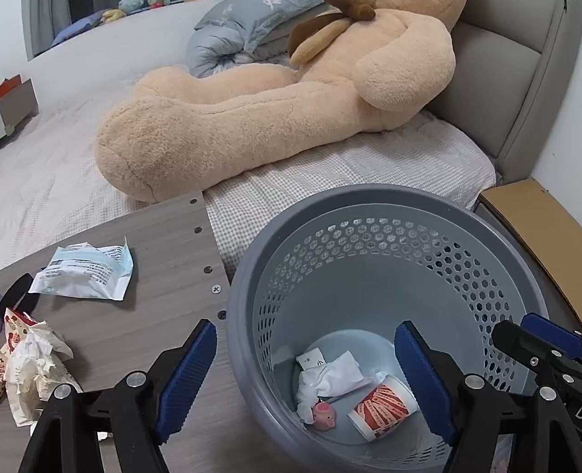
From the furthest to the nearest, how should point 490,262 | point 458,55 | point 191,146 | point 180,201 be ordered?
1. point 458,55
2. point 191,146
3. point 180,201
4. point 490,262

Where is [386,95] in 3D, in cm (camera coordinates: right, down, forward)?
(16.5, -25.0, 43.1)

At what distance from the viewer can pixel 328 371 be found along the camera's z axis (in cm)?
34.5

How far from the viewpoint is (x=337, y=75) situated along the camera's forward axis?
1.836ft

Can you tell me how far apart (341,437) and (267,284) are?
25.4 centimetres

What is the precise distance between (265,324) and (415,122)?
2.364ft

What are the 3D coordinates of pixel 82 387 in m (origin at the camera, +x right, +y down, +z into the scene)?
(-0.166, 0.114, 0.151)

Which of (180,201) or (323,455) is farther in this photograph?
(180,201)

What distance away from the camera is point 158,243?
0.827 feet

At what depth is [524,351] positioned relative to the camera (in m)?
0.103

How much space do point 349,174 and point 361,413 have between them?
40.6cm

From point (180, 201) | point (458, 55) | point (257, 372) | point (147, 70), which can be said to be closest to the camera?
point (257, 372)

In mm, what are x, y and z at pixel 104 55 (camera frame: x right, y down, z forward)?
(-1073, -1042, 1081)

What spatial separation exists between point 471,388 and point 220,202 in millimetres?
438

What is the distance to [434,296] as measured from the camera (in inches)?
12.04

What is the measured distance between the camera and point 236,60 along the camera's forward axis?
3.004ft

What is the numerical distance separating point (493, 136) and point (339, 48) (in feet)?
1.599

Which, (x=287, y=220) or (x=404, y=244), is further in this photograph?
(x=404, y=244)

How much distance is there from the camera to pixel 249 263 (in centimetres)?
20.2

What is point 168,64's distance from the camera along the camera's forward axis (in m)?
1.299

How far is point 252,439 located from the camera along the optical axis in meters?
0.141

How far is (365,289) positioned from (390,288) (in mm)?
33
